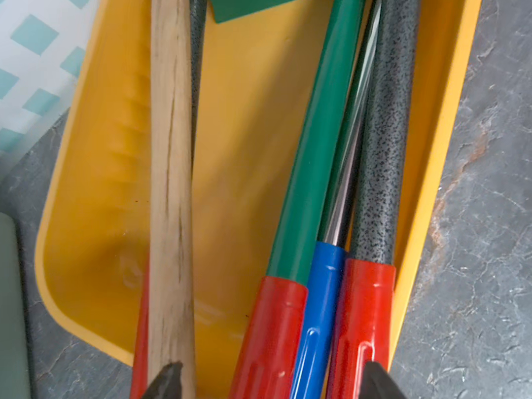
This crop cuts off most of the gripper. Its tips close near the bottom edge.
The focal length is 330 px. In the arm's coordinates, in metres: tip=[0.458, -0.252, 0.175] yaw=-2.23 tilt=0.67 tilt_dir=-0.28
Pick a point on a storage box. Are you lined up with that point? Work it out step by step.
Storage box: pixel (93, 199)
Where the gripper would land if lowered straight down: (307, 335)
Error right in the image ≈ -0.171 m
Error up in the image ≈ 0.076 m
Image right, in the arm's axes = (cos(yaw), sin(yaw)) = (cos(-2.23), sin(-2.23)) = (-0.612, -0.790)
Image up, in the arm's axes = (-sin(yaw), cos(yaw)) = (0.790, -0.612)
Move = error right × image right + error up × image up = -0.171 × (-0.612, -0.790) + 0.076 × (0.790, -0.612) = (0.165, 0.089) m
Goal = tip + move = (0.458, -0.252) + (0.165, 0.089) = (0.623, -0.163) m
Length of the move = √(0.165² + 0.089²) = 0.187 m
Lined up (within 0.02 m)? 0.187 ≥ 0.02, so no
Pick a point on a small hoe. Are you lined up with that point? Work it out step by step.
Small hoe: pixel (323, 118)
Where the gripper would land if lowered straight down: (307, 335)
Error right in the image ≈ 0.009 m
Error up in the image ≈ 0.106 m
Image right, in the arm's axes = (cos(yaw), sin(yaw)) = (cos(-2.23), sin(-2.23)) = (-0.612, -0.790)
Image up, in the arm's axes = (-sin(yaw), cos(yaw)) = (0.790, -0.612)
Move = error right × image right + error up × image up = 0.009 × (-0.612, -0.790) + 0.106 × (0.790, -0.612) = (0.078, -0.072) m
Goal = tip + move = (0.458, -0.252) + (0.078, -0.072) = (0.536, -0.324) m
Length of the move = √(0.078² + (-0.072)²) = 0.106 m
Lined up (within 0.02 m)? 0.106 ≥ 0.02, so no
